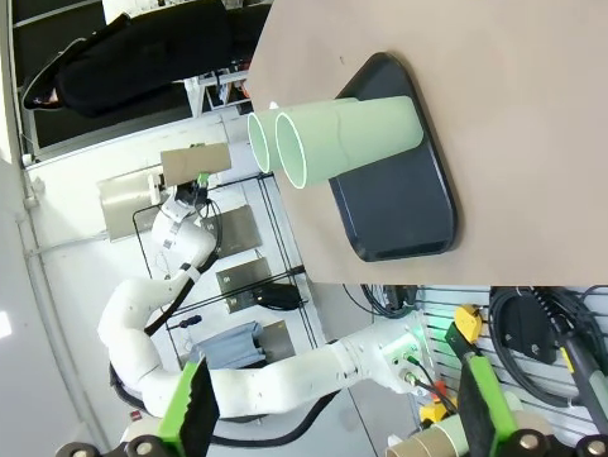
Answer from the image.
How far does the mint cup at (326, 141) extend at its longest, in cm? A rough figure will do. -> 17
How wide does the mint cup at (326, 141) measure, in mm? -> 78
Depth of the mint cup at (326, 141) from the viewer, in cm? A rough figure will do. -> 47
